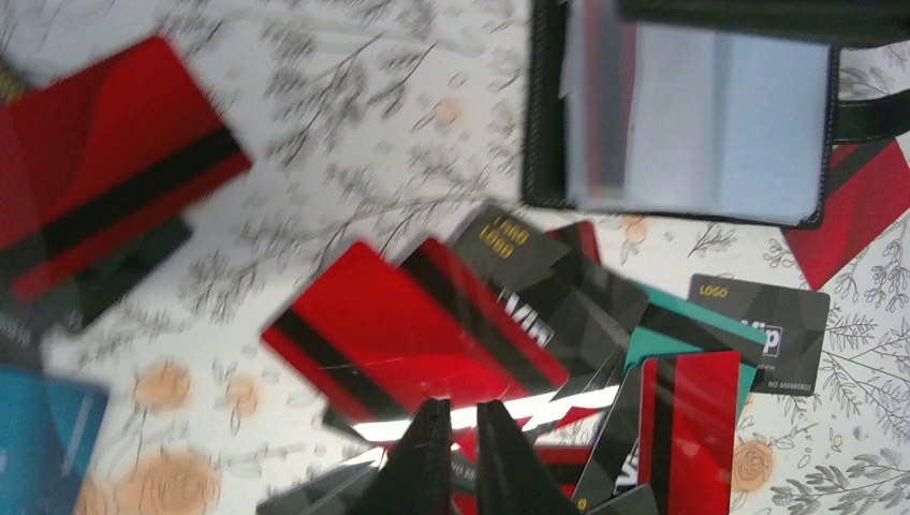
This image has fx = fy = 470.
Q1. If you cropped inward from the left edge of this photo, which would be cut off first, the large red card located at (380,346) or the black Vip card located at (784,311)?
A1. The large red card

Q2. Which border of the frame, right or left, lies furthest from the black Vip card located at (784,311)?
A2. Left

